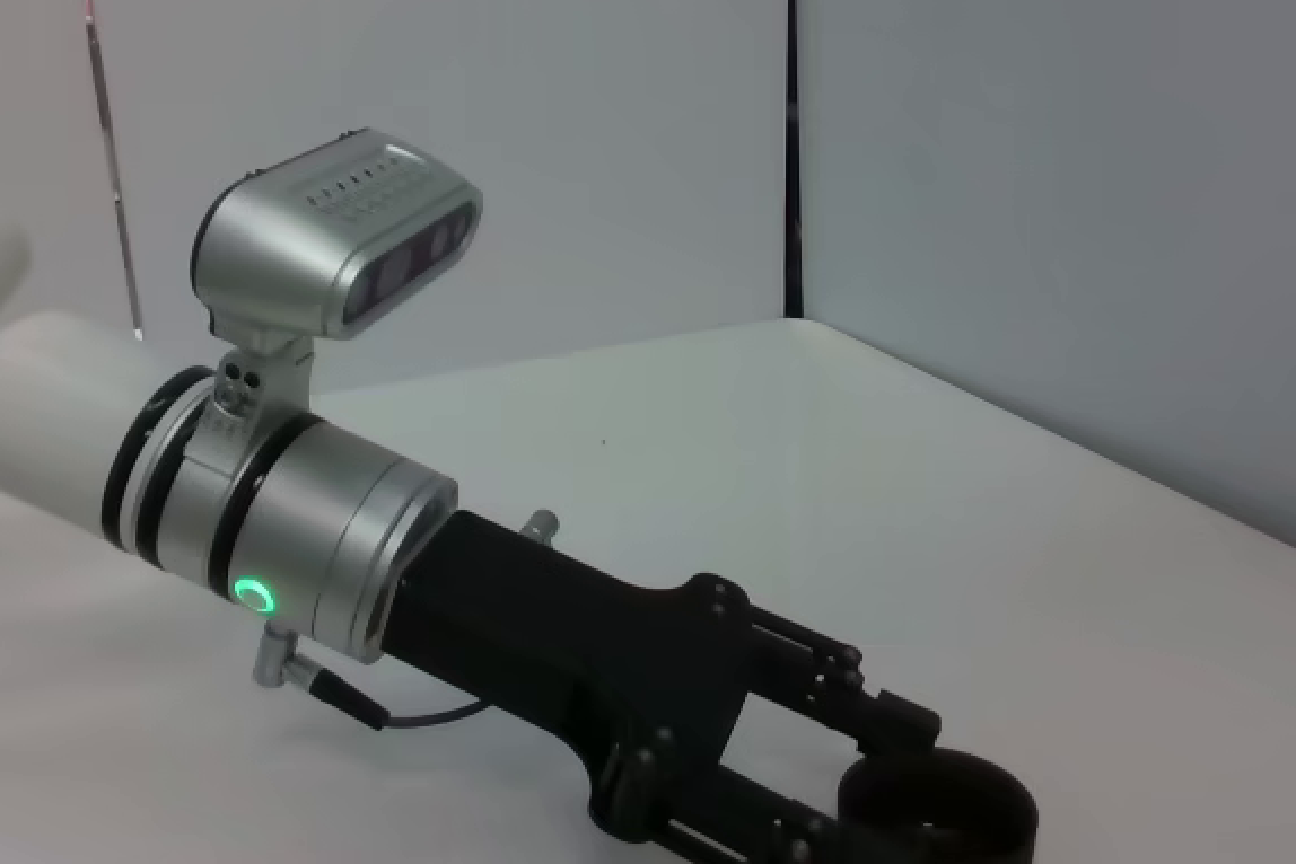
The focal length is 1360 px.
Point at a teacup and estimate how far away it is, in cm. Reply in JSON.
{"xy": [947, 813], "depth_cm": 37.2}
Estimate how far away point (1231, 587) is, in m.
0.535
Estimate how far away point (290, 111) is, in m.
0.741
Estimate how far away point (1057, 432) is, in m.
0.703
